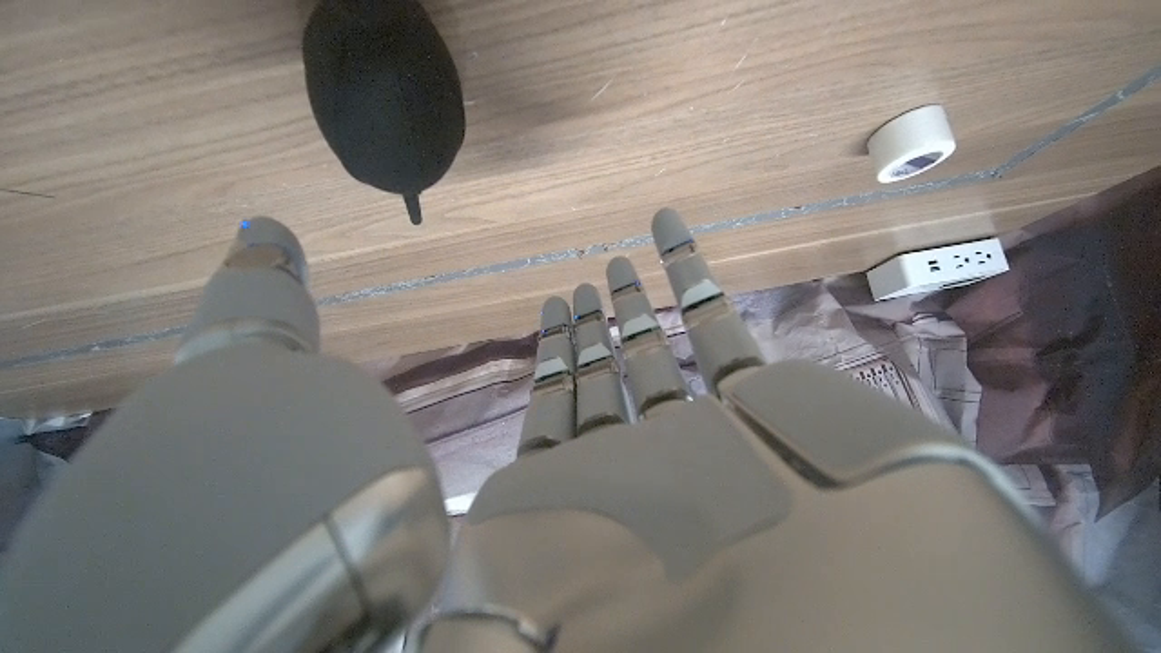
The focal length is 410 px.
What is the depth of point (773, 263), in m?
0.51
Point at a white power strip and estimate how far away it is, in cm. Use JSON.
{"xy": [933, 267], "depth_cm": 55.0}
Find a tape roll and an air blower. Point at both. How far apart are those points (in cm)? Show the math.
Tape roll: pixel (911, 144), depth ≈ 25.2 cm
Air blower: pixel (383, 100), depth ≈ 12.9 cm
Gap across the image ≈ 27.4 cm
Depth gap = 25.2 − 12.9 = 12.3 cm
Total distance = √(gap across the image² + depth gap²) = √(27.4² + 12.3²) = 30.0 cm
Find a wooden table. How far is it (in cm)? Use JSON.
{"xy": [726, 109], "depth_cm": 22.4}
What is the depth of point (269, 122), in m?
0.18
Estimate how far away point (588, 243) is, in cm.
36.2
